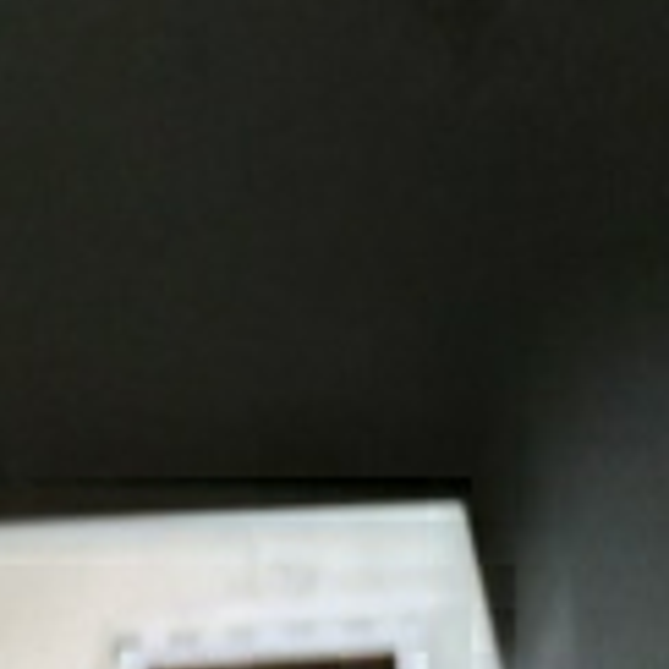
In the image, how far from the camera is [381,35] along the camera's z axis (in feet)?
0.275

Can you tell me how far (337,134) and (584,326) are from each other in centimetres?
2.8

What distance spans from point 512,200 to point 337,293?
1.8cm

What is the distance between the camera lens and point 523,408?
8.9 centimetres

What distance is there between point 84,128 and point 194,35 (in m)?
0.012

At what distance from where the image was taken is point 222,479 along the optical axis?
3.56 inches

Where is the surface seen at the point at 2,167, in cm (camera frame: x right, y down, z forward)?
(-3.2, -0.9, 8.6)

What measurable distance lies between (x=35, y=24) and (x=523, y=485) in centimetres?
5.5

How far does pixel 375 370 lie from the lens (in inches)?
3.49

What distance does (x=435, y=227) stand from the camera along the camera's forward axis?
0.087m

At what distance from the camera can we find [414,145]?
85mm

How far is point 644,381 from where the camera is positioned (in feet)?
0.292

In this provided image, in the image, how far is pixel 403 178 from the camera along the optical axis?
0.282ft

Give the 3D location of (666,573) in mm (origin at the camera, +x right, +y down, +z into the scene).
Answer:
(36, 14, 92)

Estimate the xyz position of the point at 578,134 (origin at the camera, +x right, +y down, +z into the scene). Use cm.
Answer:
(2.4, -1.1, 8.5)

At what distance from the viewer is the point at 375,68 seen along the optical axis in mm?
84

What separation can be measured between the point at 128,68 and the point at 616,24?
47 mm
